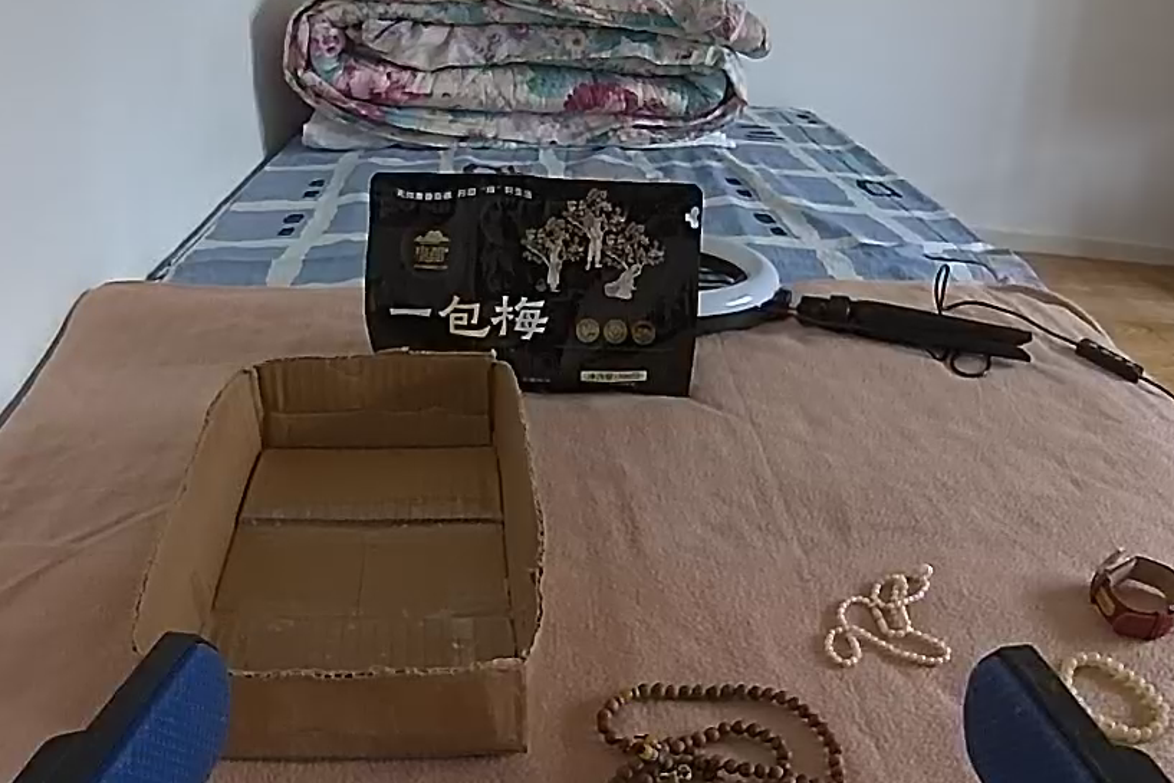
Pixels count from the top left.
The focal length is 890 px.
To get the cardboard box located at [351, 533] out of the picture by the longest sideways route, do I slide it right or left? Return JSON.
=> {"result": "right"}
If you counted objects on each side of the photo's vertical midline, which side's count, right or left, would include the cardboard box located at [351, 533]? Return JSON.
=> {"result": "left"}
